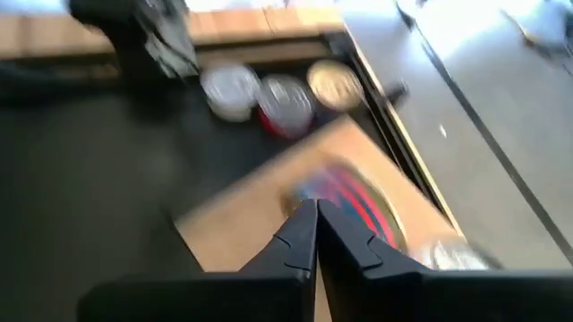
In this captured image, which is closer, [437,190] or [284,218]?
[284,218]

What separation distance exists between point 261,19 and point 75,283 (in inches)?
20.59

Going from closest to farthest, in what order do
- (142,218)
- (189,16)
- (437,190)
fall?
(142,218), (437,190), (189,16)

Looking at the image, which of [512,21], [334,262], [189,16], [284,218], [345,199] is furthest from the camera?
[512,21]

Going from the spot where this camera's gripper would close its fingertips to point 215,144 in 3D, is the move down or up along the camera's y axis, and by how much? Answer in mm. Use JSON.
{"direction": "up", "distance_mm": 44}

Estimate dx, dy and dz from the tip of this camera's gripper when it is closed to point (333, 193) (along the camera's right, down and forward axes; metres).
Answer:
(0.014, 0.000, 0.061)

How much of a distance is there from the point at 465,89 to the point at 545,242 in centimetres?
99.3

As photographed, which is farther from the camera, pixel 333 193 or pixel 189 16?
pixel 189 16

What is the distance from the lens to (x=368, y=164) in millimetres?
279

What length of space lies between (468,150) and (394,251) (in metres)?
1.855

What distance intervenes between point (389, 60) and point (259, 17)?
1548 mm

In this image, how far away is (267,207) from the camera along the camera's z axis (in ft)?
0.788

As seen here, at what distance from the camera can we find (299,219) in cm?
8.5

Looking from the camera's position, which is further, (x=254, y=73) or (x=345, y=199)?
(x=254, y=73)

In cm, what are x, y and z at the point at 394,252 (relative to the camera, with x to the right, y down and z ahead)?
(2.3, 2.1, 6.6)

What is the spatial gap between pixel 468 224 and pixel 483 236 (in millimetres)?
87

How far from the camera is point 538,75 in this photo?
2099 mm

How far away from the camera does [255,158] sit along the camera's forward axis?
0.430m

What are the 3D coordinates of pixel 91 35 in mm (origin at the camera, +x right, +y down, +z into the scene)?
(-331, -208, 475)

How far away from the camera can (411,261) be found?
0.202 feet

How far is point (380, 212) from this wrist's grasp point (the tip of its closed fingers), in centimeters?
7.0

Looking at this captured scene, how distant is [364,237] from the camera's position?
73 mm

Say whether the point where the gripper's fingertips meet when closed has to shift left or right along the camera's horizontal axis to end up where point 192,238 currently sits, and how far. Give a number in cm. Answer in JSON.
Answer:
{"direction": "left", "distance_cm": 8.6}

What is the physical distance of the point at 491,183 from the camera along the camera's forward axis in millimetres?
1556

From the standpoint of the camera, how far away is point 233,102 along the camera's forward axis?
431mm

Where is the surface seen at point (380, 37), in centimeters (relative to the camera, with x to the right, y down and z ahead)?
(61.6, -86.3, 200.8)

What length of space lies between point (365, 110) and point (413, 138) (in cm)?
124.2
